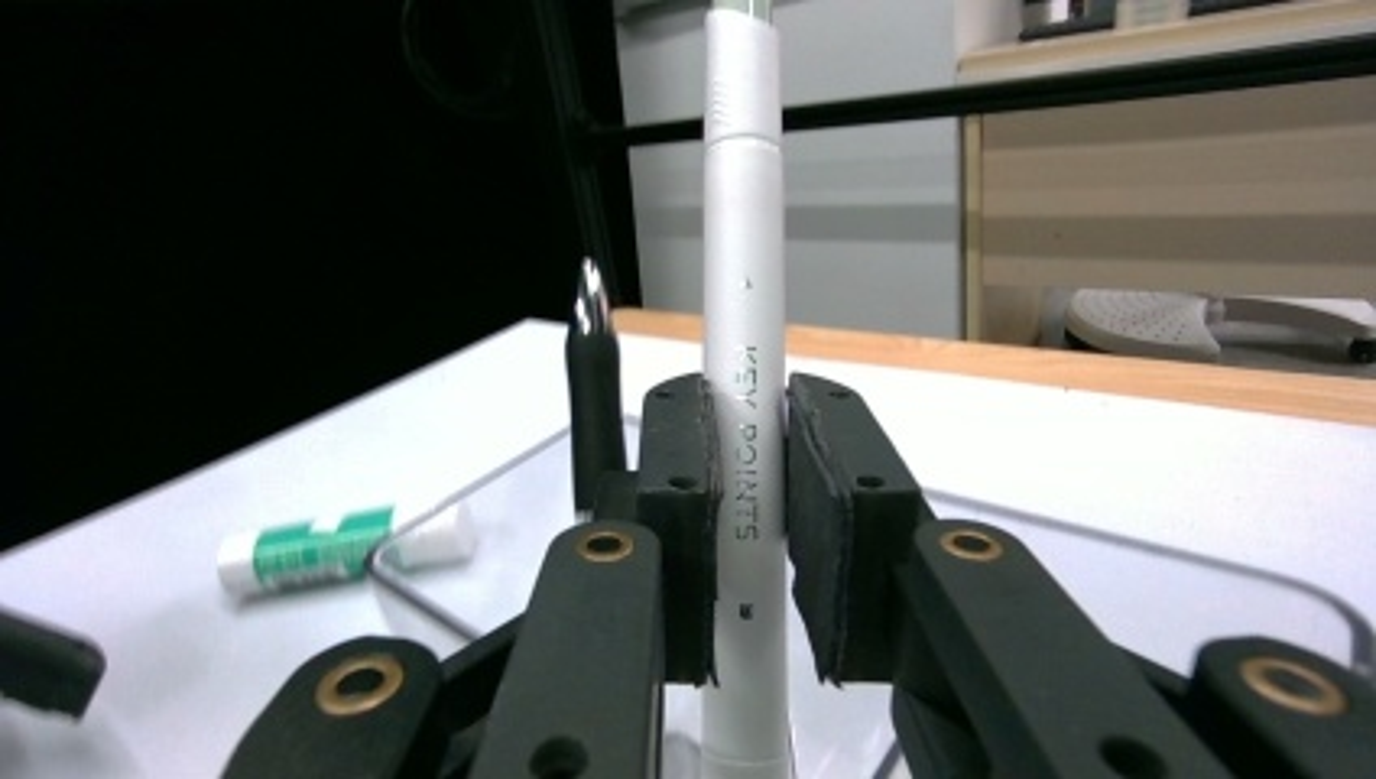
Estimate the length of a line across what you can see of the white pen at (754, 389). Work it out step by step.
Real span ≈ 1.1 cm
Edges: (709, 389), (783, 389)
Span in the image = 783 - 709 = 74 px
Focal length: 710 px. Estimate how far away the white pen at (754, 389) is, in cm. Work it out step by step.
Distance from the camera = focal length × real span / span in the image = 710 × 1.1 / 74 = 10.6 cm
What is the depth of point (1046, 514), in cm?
25.9
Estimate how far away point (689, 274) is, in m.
1.63
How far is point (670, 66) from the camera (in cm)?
147.4
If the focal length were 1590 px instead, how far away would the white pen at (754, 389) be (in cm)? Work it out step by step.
Distance from the camera = focal length × real span / span in the image = 1590 × 1.1 / 74 = 23.6 cm
